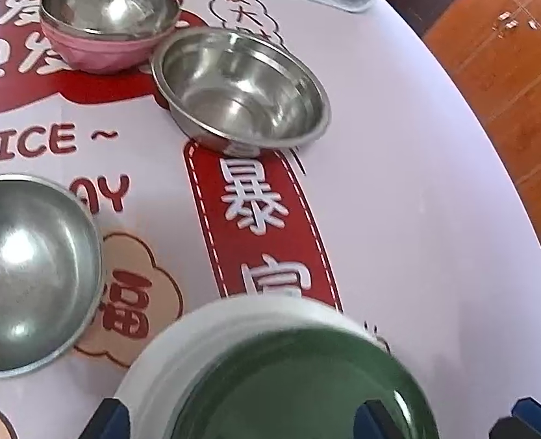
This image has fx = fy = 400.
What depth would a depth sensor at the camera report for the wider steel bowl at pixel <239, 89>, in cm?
40.6 centimetres.

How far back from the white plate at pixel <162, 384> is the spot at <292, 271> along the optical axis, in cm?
10.3 centimetres.

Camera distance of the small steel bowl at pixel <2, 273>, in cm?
20.4 centimetres.

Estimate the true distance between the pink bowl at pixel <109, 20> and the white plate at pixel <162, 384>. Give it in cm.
34.5 centimetres.

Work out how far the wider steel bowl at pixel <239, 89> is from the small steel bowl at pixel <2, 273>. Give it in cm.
29.3 centimetres.

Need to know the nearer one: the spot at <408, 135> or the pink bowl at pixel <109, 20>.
The pink bowl at pixel <109, 20>.

